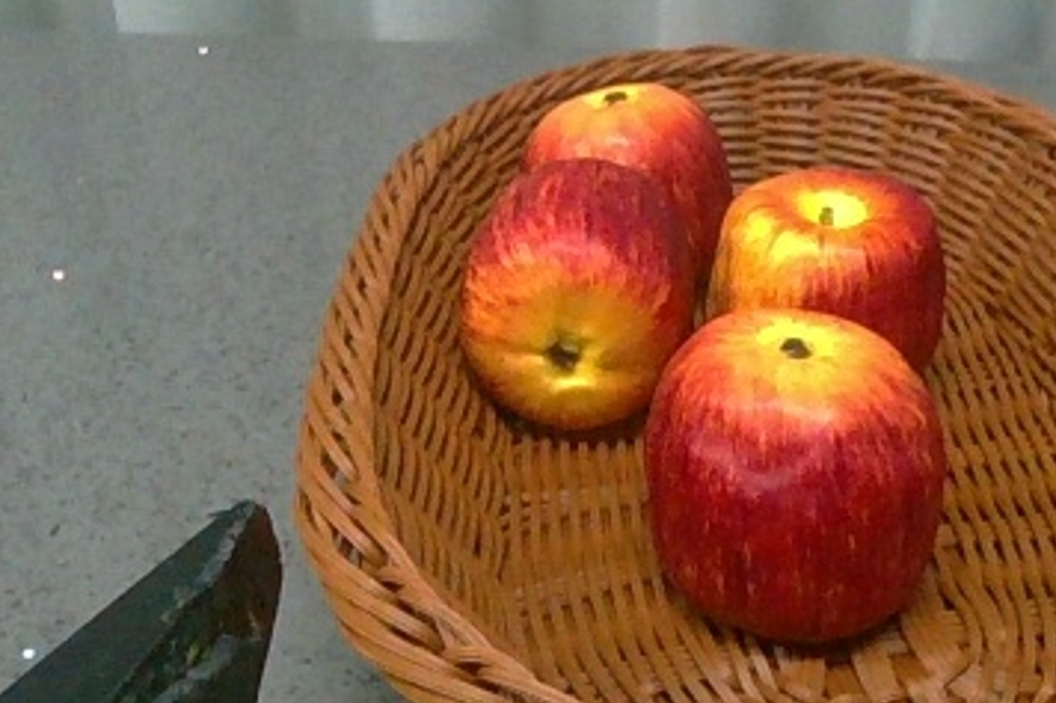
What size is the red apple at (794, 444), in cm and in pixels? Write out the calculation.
True size: about 7.2 cm
Opposite edges: (794, 312), (794, 642)
Size in pixels = 642 - 312 = 330 px
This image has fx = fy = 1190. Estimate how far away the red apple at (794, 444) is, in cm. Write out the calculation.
Distance from the camera = focal length * true size / size in pixels = 1190 * 7.2 / 330 = 26.0 cm
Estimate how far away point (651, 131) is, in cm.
36.6
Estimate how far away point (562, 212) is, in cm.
31.3
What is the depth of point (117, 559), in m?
0.30
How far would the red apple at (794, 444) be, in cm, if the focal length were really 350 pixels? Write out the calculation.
Distance from the camera = focal length * true size / size in pixels = 350 * 7.2 / 330 = 7.6 cm
